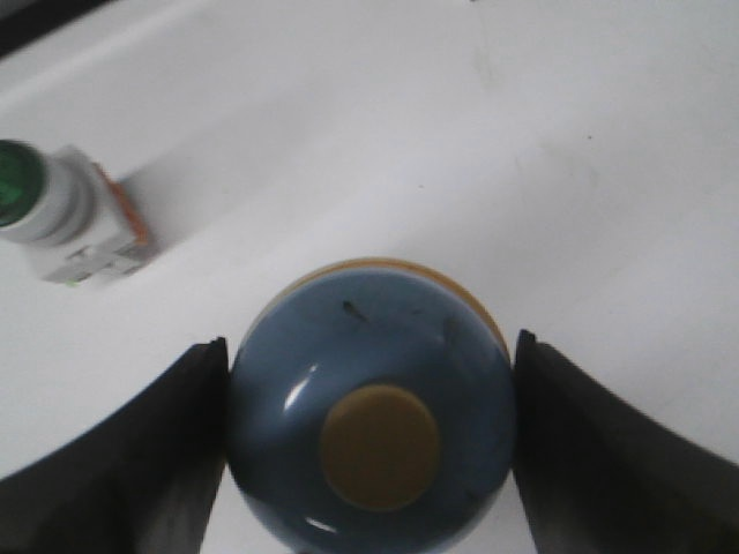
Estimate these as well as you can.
> Need depth of the spot at pixel (101, 50) from the camera. (in inches) No need to be exact. Answer in JSON.
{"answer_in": 10}
> Can you tell how far the spot at pixel (189, 501) is from the camera (inches)? No need to be exact. Answer in JSON.
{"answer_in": 4}
> For this image, determine the depth of the spot at pixel (161, 111). (in inches) No need to be exact. Answer in JSON.
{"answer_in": 10}
> What's the front-to-back distance from the spot at pixel (375, 289) to the spot at pixel (187, 117), relative to the camera (inches)? No need to be exact. Answer in JSON.
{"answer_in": 6}
> What distance is there between the spot at pixel (101, 50) and the spot at pixel (639, 515) (inches)? No need to be exact. Answer in JSON.
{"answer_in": 10}
